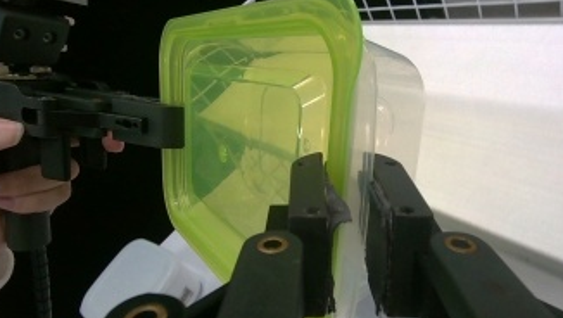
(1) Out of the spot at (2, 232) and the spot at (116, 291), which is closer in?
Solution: It looks like the spot at (2, 232) is nearer.
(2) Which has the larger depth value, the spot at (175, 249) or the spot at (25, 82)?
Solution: The spot at (175, 249) is further.
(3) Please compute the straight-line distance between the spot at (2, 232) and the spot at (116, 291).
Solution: Just about 24 cm.
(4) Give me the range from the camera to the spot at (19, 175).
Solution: It's roughly 24 cm from the lens.
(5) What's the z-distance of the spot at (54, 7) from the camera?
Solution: Approximately 25 cm.
